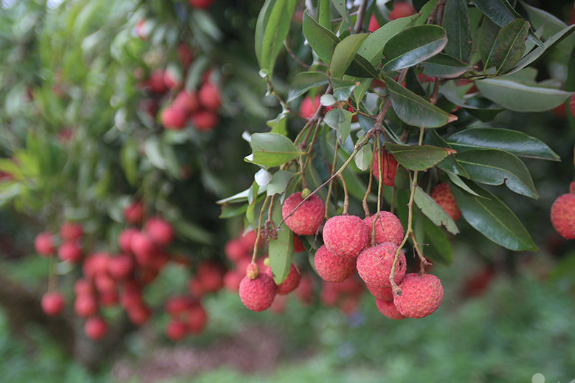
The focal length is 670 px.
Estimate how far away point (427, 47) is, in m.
0.448
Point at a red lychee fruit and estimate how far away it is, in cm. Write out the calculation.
Location: (418, 295)
Opposite edges: (397, 310), (440, 280)
Apparent size = √((440 − 397)² + (310 − 280)²) = 52 px
True size ≈ 3.4 cm
Depth = focal length × true size ÷ apparent size = 670 × 3.4 ÷ 52 = 43.8 cm
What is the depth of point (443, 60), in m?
0.470
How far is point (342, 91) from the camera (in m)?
0.450
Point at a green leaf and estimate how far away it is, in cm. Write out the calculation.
Location: (502, 142)
Opposite edges: (450, 136), (558, 156)
Apparent size = √((558 − 450)² + (156 − 136)²) = 110 px
True size ≈ 8.2 cm
Depth = focal length × true size ÷ apparent size = 670 × 8.2 ÷ 110 = 49.9 cm
